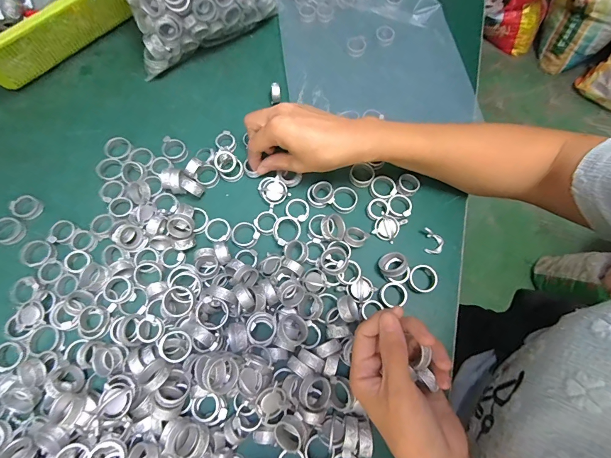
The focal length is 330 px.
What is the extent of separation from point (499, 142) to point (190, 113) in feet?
1.103

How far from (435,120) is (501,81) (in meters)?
1.293

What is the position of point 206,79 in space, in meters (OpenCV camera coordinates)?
(-0.123, -0.188, 0.409)

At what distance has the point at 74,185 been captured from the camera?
35.4cm

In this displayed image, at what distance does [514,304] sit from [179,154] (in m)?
0.514

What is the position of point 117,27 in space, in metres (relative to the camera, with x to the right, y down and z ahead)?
(-0.249, -0.266, 0.432)

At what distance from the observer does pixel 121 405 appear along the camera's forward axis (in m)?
0.261

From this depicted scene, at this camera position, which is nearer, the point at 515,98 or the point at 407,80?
the point at 407,80

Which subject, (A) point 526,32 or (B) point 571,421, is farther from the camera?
(A) point 526,32

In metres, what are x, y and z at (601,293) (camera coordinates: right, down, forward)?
(0.742, 0.163, 0.817)

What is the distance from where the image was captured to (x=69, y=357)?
0.931 ft

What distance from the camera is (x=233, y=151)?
14.63 inches

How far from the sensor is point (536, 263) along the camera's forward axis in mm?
1074

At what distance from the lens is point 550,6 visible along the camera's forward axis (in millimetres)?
1320

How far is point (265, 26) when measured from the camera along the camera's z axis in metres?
0.441

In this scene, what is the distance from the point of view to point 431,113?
387mm

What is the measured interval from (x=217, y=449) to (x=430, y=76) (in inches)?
17.58

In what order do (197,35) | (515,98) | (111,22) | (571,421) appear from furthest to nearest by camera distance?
1. (515,98)
2. (111,22)
3. (197,35)
4. (571,421)

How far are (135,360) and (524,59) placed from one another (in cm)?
184.3

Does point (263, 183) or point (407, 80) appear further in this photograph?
point (407, 80)

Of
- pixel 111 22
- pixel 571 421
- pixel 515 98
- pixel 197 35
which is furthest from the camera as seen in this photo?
pixel 515 98

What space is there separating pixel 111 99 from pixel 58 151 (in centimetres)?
8.7

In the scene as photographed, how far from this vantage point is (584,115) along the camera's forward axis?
4.476 feet
